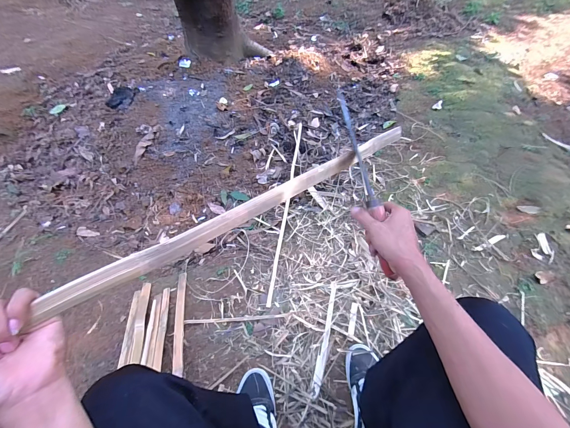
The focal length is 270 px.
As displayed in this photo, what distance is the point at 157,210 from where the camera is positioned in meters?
1.15

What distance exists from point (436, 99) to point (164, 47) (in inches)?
71.93

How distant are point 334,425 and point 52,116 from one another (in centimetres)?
199.2

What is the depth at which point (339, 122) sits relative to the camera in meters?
1.41

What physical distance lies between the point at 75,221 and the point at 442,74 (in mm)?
2044

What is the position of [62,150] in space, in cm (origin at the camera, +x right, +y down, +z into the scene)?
(-111.5, -32.0, 136.6)

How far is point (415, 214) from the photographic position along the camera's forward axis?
995 mm

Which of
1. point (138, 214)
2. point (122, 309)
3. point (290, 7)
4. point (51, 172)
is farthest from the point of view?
point (290, 7)

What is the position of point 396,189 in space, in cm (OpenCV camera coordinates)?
(44.2, -9.8, 108.1)

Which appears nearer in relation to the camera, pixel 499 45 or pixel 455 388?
pixel 455 388

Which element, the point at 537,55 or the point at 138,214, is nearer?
the point at 138,214

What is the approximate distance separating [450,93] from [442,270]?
106.8 centimetres

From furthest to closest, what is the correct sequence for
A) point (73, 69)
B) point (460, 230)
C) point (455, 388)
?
point (73, 69) > point (460, 230) > point (455, 388)

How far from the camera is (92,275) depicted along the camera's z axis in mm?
299

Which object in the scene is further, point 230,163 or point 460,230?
point 230,163

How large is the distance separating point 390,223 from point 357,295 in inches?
19.43

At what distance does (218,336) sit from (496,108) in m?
1.62

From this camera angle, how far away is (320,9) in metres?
2.34

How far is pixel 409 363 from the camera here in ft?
1.53

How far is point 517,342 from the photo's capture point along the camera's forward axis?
0.37 meters

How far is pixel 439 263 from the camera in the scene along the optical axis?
905 mm

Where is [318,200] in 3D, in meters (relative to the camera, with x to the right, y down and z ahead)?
(0.133, -0.053, 1.085)

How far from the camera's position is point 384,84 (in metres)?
1.61
